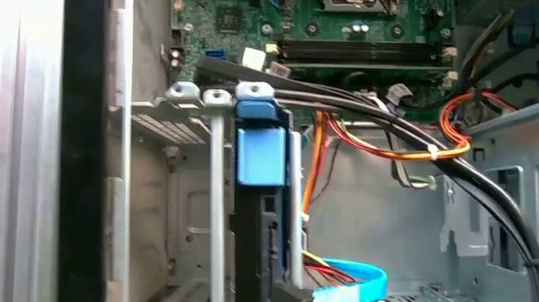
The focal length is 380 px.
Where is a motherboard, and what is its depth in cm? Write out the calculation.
Pixel: (348, 14)
Edge pixels: (172, 22), (452, 22)
Span in the image = 452 - 172 = 280 px
Actual span: about 24.3 cm
Depth = focal length * actual span / span in the image = 380 * 24.3 / 280 = 33.0 cm
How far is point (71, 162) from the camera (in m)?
0.16
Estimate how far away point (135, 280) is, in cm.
23.0
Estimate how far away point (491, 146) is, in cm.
28.1
